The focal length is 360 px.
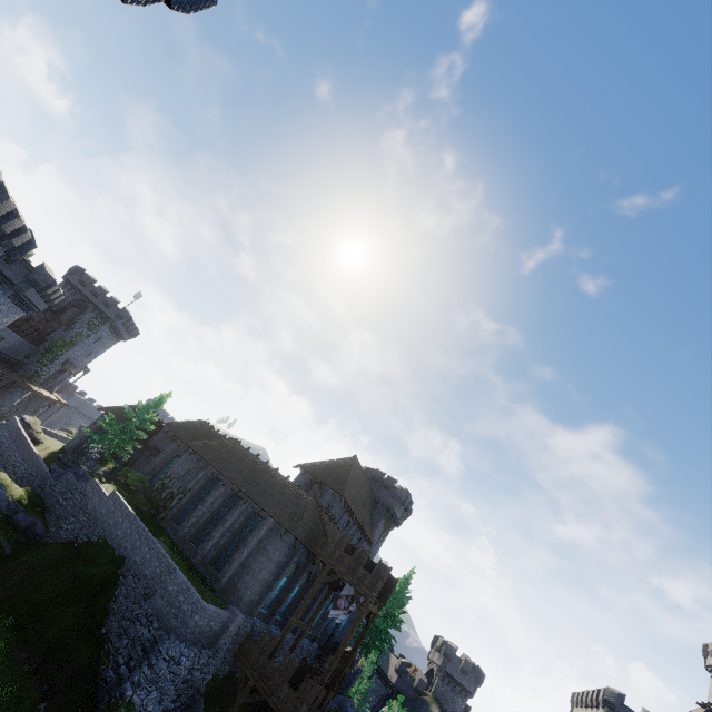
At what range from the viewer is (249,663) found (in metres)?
24.0

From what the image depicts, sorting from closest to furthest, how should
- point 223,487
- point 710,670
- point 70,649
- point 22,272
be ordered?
1. point 70,649
2. point 223,487
3. point 22,272
4. point 710,670

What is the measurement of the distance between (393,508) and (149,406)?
112 ft

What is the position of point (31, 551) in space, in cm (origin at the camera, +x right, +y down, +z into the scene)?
(-2253, 1357, 2473)

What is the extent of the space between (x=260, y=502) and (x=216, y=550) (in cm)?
459

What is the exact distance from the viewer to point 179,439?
133 feet

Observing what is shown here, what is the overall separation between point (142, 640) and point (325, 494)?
796 inches

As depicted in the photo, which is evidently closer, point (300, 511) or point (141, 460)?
point (300, 511)

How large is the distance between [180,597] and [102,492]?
1254cm

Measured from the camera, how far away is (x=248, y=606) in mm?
25750

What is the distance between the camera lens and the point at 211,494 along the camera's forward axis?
102ft

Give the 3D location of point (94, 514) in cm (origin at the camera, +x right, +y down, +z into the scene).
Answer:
(-2010, 1216, 2731)

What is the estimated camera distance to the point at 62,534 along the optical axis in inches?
1034

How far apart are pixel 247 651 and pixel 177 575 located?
25.3 ft

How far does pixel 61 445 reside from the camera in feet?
142

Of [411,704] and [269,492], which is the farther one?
[411,704]

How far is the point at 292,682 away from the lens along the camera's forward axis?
2527cm

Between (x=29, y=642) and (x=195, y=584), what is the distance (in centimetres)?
815

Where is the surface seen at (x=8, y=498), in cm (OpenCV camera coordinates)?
(-2541, 1045, 2602)

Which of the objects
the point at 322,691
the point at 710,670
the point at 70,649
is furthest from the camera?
the point at 710,670

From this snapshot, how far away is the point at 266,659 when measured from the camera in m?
23.9

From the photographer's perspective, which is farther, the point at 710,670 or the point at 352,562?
the point at 710,670

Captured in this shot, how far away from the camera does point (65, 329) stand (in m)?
57.0
